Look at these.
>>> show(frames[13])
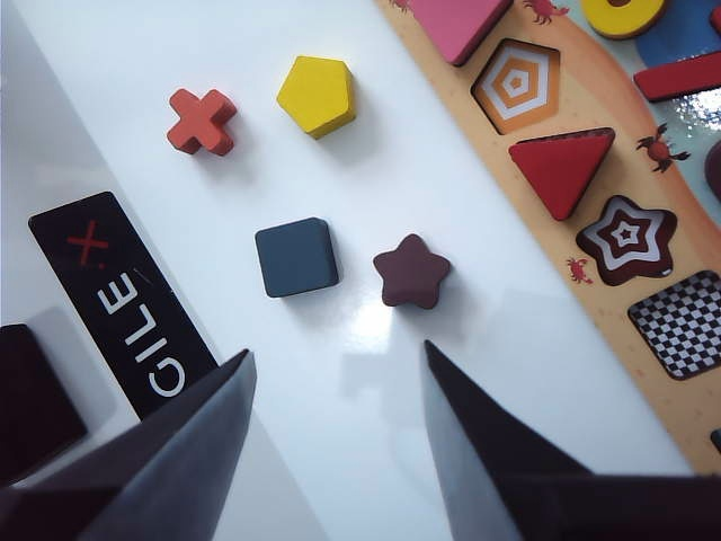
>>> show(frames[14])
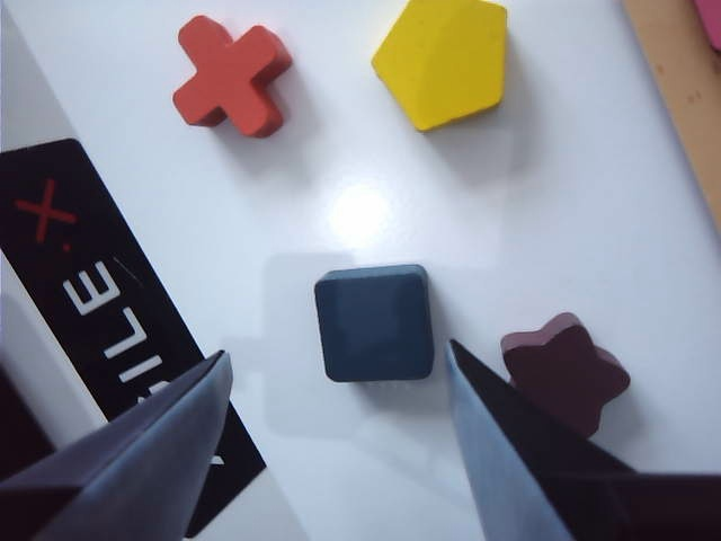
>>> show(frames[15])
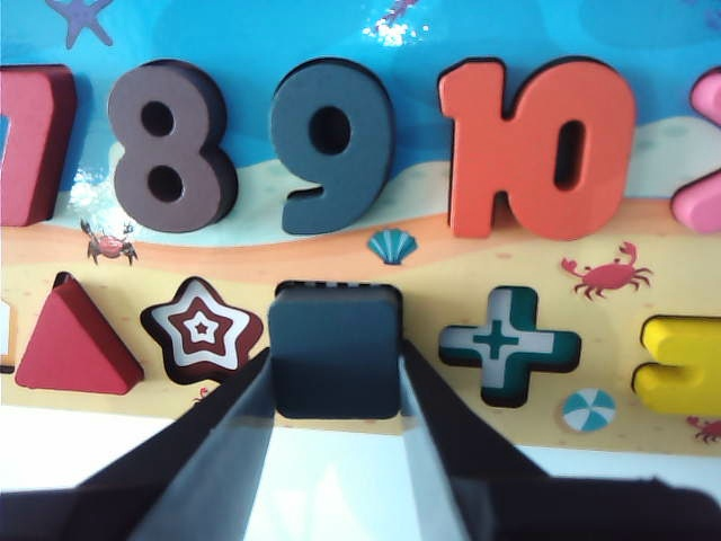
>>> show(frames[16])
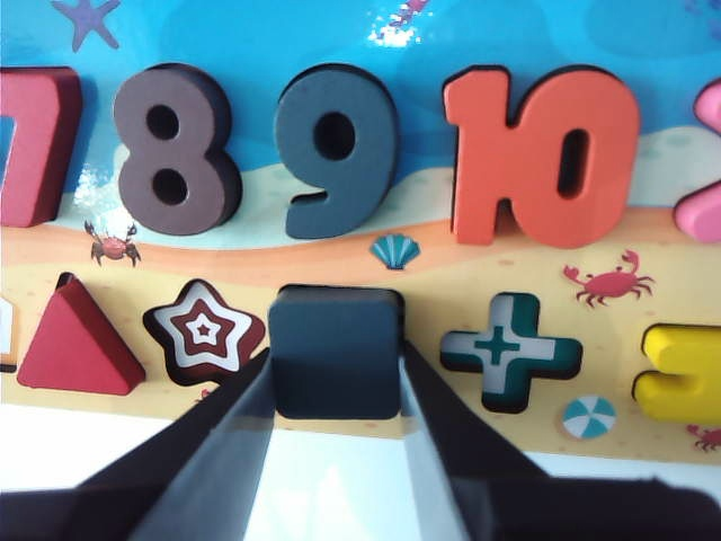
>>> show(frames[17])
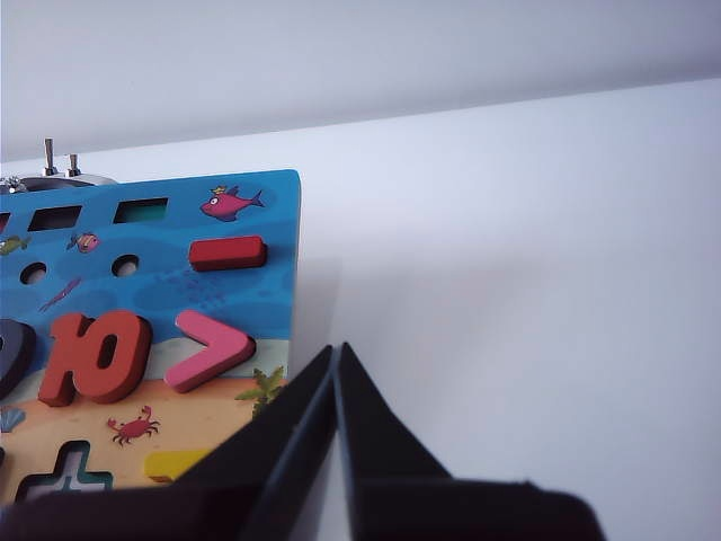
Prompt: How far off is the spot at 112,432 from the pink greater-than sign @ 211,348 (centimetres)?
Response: 4.8

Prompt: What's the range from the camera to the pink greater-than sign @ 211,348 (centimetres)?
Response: 20.7

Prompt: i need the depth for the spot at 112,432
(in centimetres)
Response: 19.9

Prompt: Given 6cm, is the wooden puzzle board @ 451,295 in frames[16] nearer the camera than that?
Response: No

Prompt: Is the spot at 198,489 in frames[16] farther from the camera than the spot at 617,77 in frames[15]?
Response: No

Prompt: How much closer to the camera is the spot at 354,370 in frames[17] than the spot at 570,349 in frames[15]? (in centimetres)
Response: 3.7

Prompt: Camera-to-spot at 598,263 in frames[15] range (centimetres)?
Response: 12.9

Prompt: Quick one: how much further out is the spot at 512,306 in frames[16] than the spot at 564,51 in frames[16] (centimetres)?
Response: 2.8

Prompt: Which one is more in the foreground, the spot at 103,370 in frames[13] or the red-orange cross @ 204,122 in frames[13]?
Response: red-orange cross @ 204,122 in frames[13]

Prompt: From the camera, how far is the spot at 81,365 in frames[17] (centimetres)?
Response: 20.7

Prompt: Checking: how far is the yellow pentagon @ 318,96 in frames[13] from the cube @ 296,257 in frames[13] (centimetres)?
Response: 7.6

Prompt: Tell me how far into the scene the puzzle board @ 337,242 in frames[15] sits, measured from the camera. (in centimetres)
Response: 13.6

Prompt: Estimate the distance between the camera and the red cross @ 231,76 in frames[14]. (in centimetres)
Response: 14.7

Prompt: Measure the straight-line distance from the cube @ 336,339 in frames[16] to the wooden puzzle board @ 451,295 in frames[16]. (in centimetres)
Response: 3.7

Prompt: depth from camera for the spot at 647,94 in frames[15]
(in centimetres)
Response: 11.3

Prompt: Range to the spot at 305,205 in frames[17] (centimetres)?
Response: 40.5

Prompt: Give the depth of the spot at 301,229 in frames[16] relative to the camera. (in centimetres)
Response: 12.9

